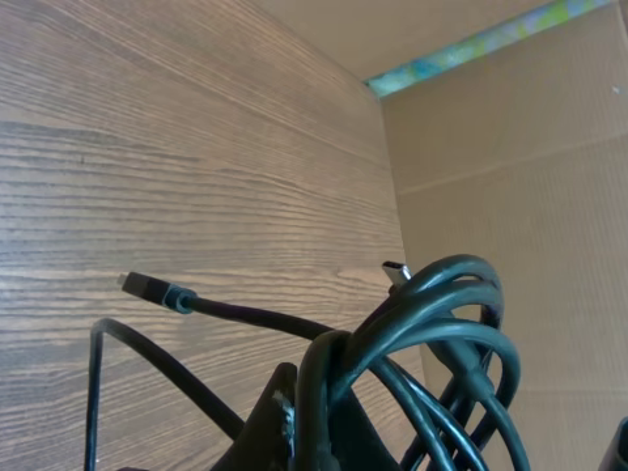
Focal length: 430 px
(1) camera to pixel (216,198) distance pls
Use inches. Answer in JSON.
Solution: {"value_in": 18.2}
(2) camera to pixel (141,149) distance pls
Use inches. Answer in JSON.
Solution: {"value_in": 15.7}
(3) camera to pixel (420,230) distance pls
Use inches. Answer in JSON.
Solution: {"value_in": 32.5}
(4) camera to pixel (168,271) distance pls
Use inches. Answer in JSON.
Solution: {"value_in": 15.6}
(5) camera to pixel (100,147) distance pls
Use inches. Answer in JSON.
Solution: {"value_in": 14.3}
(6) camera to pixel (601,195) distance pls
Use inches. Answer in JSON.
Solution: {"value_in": 25.7}
